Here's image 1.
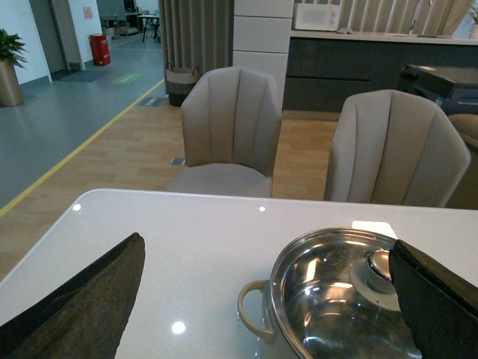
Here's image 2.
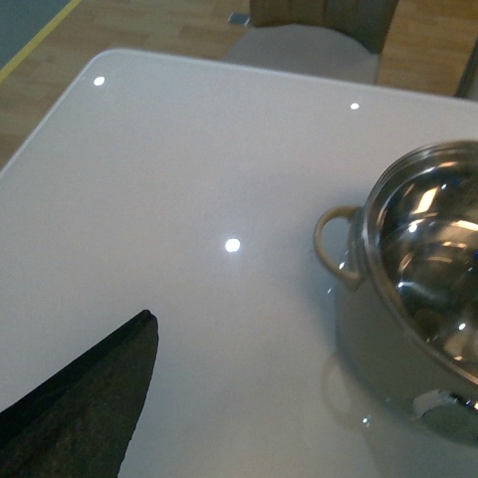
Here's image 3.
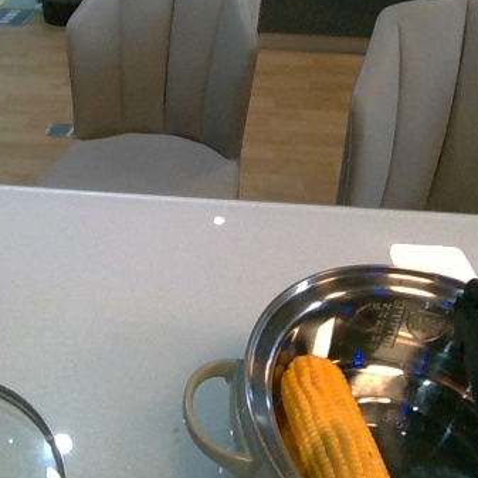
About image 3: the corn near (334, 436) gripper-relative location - right by 0.092 metres, down by 0.242 metres, forward by 0.141 metres
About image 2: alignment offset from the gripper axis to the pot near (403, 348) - right by 0.076 metres, down by 0.133 metres
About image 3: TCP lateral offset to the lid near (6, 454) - left by 0.137 metres
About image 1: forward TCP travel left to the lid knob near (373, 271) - 0.136 metres
